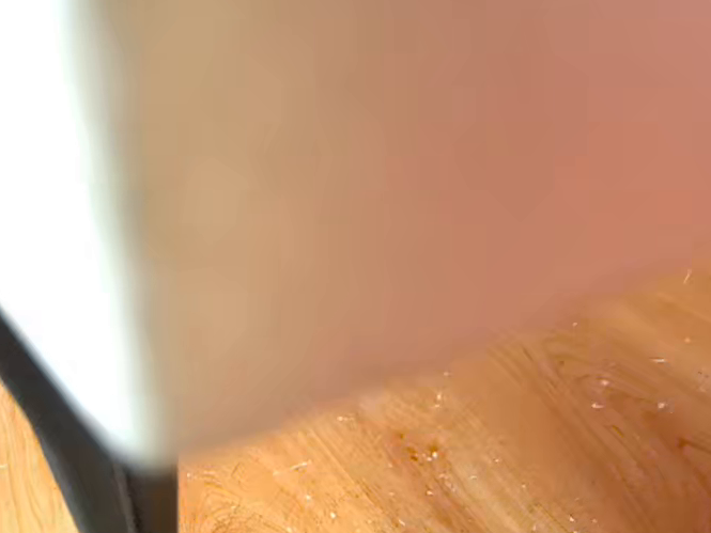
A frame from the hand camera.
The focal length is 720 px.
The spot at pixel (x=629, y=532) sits 14 in from the camera.
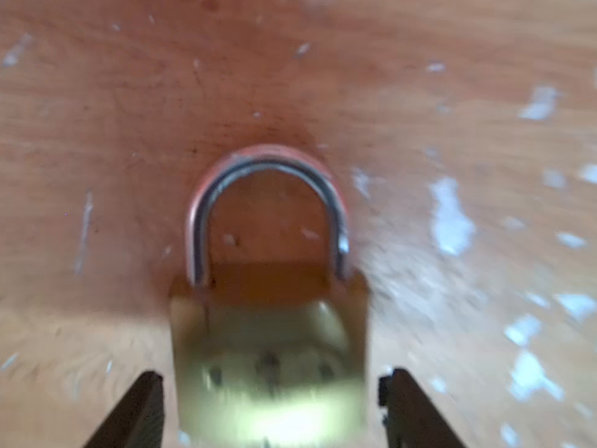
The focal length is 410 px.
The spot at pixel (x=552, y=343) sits 5 in from the camera.
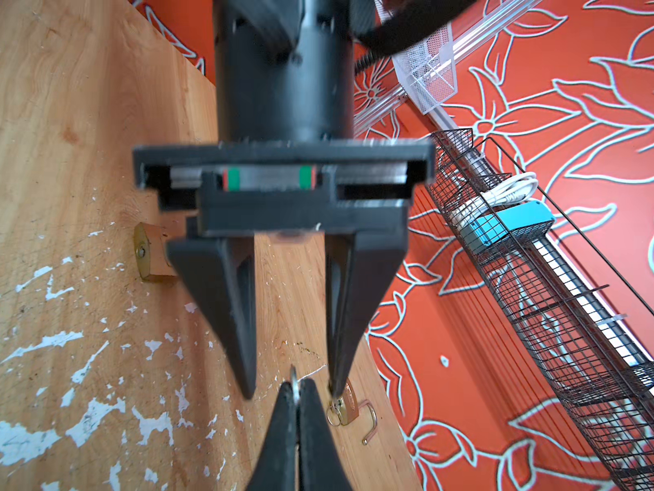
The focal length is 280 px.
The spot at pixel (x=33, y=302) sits 6 in from the camera.
